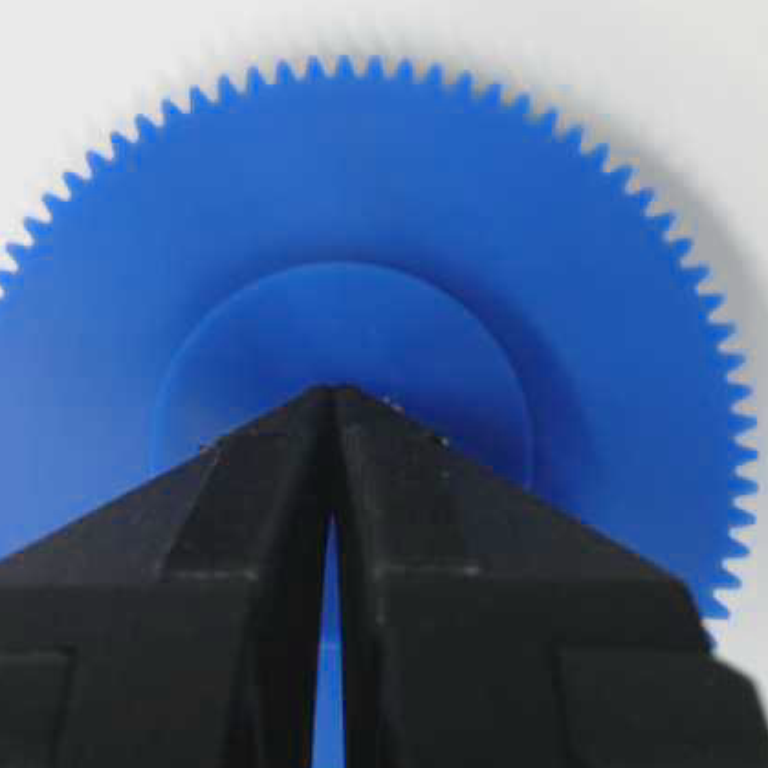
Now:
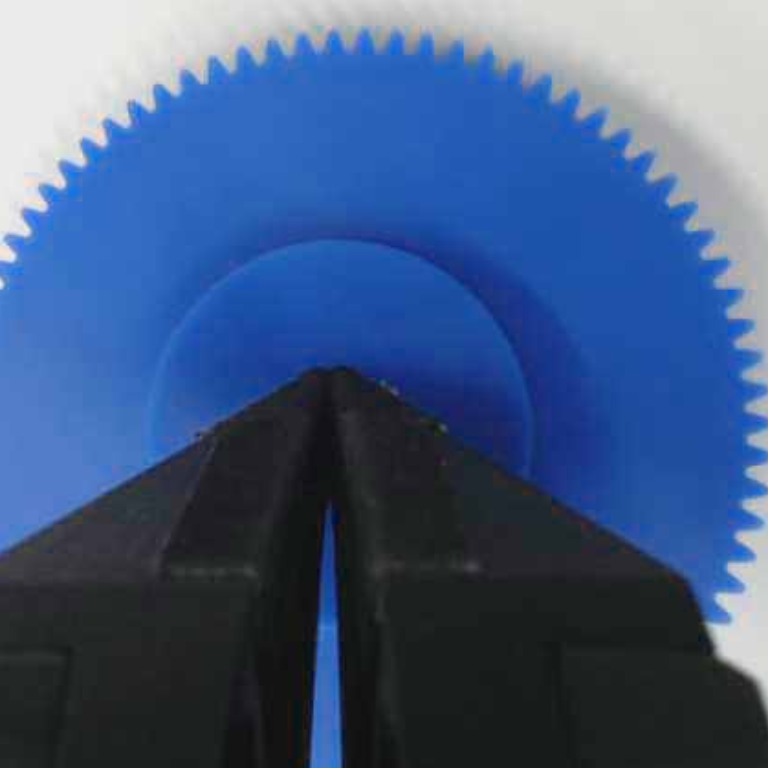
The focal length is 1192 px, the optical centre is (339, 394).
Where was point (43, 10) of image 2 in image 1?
out of view
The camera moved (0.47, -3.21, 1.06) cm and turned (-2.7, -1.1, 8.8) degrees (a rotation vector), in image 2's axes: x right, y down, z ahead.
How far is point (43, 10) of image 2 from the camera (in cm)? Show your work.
Same point in image 1: out of view, so can't triangulate
Estimated depth: about 18.3 cm
